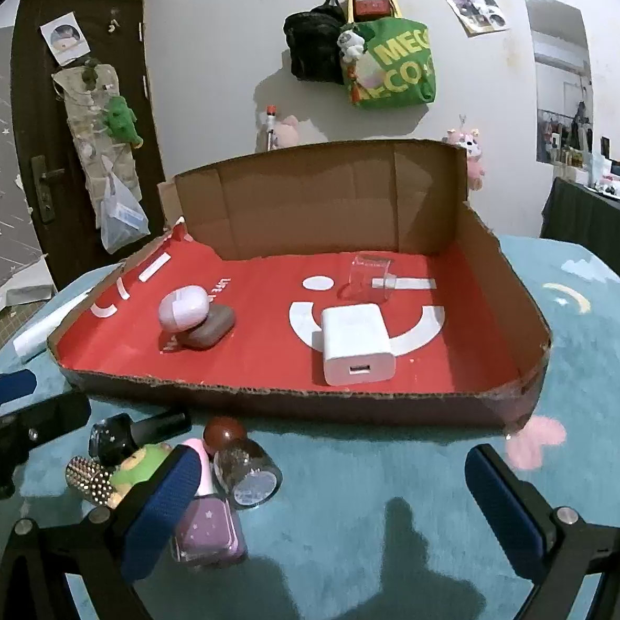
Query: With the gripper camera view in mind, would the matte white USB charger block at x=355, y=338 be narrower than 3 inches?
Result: yes
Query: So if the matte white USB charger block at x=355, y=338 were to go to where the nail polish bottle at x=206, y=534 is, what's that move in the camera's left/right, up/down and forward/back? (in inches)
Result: left: 2.9, down: 3.7, back: 3.4
